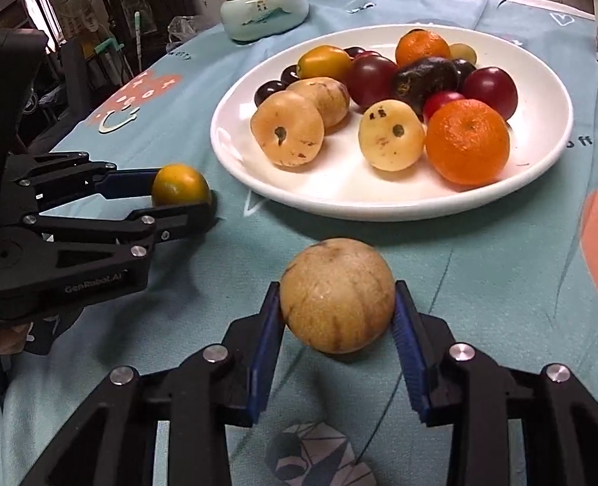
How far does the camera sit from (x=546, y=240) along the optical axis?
13.1 centimetres

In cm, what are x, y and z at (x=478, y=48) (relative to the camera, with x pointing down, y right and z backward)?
(-17.1, 15.6, -22.2)

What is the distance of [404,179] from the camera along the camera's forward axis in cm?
17.4

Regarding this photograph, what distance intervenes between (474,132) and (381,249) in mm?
73

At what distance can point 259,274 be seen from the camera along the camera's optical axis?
0.171 metres

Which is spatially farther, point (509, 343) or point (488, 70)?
point (488, 70)

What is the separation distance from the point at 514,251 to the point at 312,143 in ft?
0.408

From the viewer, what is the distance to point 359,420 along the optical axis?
11.6cm

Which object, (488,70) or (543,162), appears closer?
(543,162)

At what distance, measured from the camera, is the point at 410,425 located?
109 millimetres

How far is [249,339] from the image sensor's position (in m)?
0.090

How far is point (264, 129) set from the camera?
0.188 metres

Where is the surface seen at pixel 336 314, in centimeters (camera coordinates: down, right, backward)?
(2.3, 1.1, -10.2)

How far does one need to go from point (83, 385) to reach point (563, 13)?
27.58 inches

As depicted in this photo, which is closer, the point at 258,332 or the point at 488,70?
the point at 258,332

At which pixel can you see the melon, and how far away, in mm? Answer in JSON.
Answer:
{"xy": [338, 295], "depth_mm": 102}

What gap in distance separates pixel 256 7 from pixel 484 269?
17.00 inches

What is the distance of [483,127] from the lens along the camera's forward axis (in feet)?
0.430
